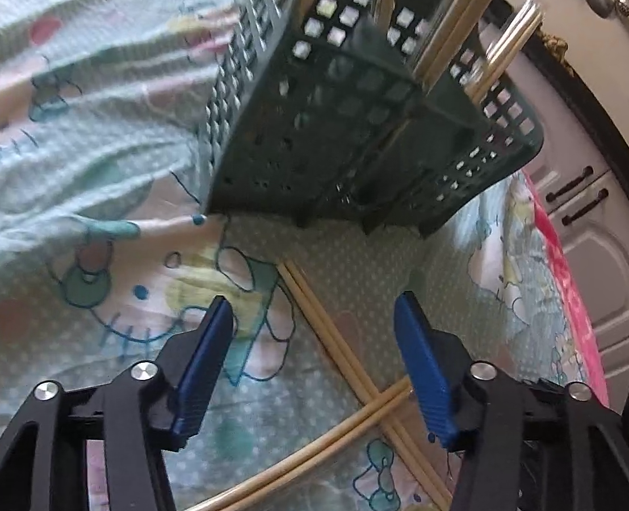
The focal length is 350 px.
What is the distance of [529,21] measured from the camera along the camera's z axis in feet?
0.548

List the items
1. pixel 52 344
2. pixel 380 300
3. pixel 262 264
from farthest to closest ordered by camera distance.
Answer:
pixel 380 300 > pixel 262 264 > pixel 52 344

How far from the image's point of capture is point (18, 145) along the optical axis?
0.405ft

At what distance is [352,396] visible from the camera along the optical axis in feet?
0.534

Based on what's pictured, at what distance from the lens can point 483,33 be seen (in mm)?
550

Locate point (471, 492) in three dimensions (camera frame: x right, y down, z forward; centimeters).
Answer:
(2.6, 4.1, 4.5)

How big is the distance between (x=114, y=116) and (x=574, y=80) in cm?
71.8

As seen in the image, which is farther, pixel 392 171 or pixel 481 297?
pixel 481 297

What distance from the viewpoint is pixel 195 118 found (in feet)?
0.636

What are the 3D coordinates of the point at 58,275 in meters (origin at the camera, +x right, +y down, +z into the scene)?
(-0.104, 0.011, 0.115)

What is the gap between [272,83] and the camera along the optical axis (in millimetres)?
106

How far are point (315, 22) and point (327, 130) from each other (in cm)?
7.2

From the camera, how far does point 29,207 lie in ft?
0.387

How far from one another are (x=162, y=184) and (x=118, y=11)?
0.182 m

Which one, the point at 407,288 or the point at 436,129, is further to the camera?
the point at 407,288

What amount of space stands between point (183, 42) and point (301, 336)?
0.720 feet

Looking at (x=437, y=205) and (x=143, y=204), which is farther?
(x=437, y=205)

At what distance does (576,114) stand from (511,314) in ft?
1.685

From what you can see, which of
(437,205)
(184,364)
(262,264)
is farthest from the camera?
(437,205)

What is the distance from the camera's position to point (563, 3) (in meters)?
0.699

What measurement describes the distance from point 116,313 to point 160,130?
4.22 inches

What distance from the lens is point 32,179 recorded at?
0.402 feet

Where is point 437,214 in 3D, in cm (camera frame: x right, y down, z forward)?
(8.8, -2.8, 23.9)
